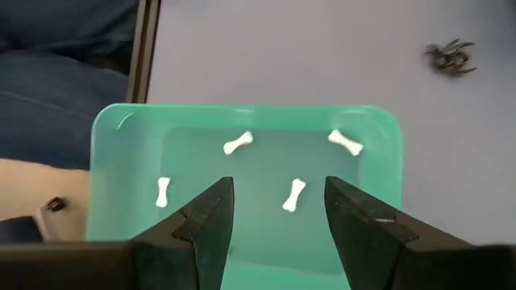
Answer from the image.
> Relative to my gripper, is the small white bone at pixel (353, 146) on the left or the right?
right
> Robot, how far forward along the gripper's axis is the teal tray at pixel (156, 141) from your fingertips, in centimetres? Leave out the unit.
12.3
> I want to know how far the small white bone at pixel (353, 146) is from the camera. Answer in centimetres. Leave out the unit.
19.6
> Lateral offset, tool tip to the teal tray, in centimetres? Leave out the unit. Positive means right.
-9.9
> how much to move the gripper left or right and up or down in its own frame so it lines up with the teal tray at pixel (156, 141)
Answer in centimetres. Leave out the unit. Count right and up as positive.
-9.9, -2.3
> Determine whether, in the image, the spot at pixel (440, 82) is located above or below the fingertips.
above
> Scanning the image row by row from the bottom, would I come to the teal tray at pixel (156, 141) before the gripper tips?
no
